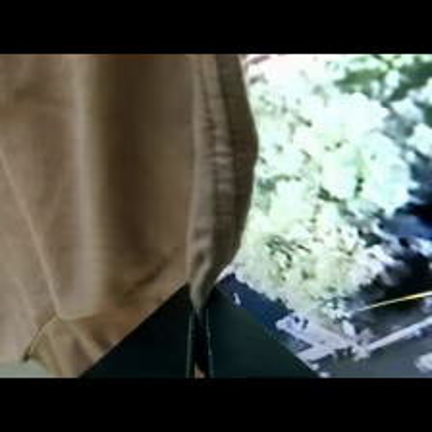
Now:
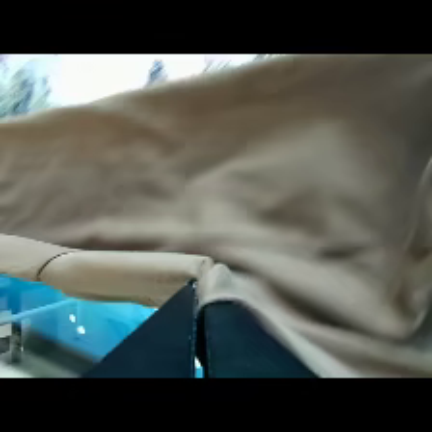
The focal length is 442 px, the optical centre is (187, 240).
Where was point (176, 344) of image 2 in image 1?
on the gripper
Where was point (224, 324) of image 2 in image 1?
on the gripper
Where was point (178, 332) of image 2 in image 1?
on the gripper
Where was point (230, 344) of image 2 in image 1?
on the gripper
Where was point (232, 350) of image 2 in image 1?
on the gripper
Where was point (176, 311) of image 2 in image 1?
on the gripper
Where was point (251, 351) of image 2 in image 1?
on the gripper
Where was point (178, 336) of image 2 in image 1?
on the gripper
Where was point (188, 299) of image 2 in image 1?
on the gripper
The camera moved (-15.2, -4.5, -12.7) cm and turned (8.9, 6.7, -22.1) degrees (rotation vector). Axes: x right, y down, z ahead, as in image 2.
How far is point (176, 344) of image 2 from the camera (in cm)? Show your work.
Same point in image 1: it moves with the camera, so can't triangulate
Depth by eye: about 11.3 cm
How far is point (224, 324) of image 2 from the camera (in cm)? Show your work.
Same point in image 1: it moves with the camera, so can't triangulate
Depth by eye: about 12.5 cm
